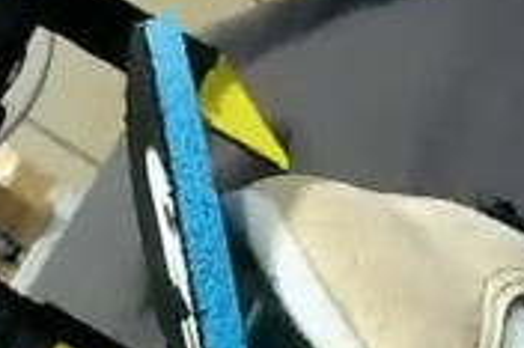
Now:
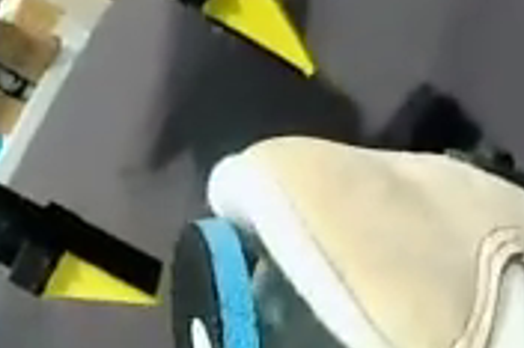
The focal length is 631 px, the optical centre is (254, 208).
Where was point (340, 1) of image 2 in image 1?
[320, 141]
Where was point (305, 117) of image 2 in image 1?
hidden
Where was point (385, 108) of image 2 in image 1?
hidden
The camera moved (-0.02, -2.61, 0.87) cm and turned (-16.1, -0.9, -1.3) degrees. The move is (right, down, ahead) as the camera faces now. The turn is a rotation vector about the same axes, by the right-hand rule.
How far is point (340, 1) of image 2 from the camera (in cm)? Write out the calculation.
In image 1: (320, 141)
Lens distortion: too large to triangulate
Estimated depth ≈ 34.7 cm
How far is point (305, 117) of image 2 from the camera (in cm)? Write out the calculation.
In image 1: hidden, so can't triangulate
Estimated depth ≈ 32.5 cm
